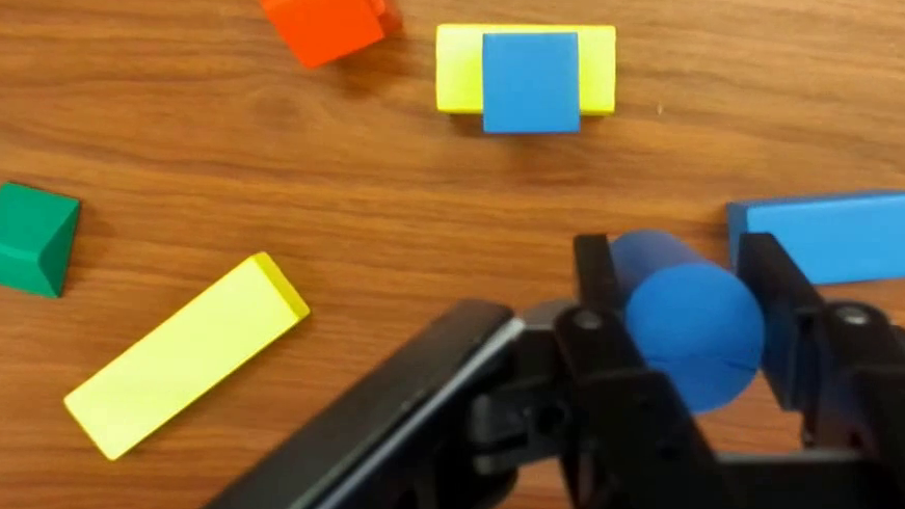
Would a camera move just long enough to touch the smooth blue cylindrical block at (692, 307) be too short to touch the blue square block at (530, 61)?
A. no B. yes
B

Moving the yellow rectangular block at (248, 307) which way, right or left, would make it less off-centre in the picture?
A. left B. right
B

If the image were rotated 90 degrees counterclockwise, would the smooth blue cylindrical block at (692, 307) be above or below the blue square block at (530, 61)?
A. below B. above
B

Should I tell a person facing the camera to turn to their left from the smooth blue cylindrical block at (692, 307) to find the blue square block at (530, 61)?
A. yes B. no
B

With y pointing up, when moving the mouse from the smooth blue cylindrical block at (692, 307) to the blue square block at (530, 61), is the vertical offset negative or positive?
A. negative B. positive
B

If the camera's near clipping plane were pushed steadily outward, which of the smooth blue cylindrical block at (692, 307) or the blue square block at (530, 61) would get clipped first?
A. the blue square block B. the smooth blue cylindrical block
B

